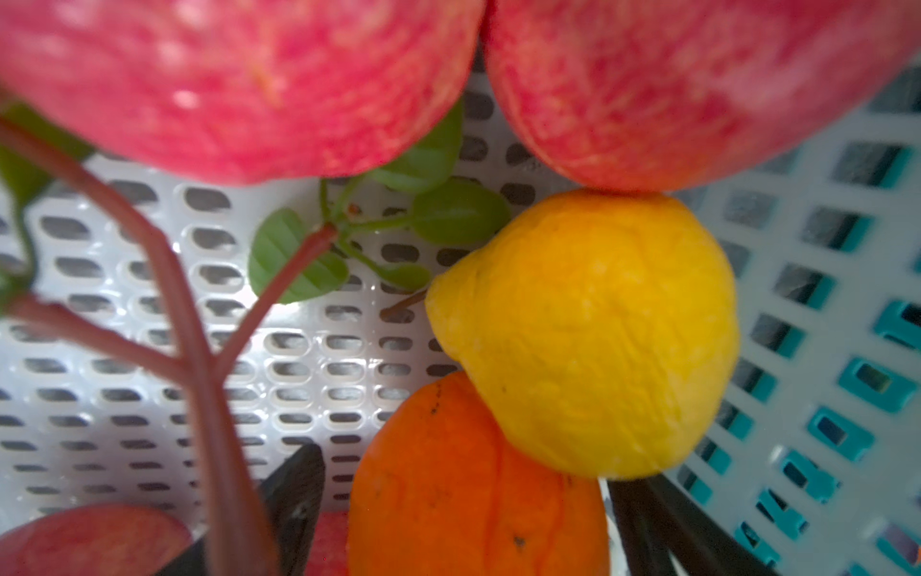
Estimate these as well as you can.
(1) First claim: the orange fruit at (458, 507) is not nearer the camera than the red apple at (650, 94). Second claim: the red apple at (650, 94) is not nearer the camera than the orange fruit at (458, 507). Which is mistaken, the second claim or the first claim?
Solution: the second claim
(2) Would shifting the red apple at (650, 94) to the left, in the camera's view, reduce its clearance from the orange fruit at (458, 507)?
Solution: yes
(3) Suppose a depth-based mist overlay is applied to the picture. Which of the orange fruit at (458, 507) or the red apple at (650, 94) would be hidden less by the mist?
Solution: the red apple
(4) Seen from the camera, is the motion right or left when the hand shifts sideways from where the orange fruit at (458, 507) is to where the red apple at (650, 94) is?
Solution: right
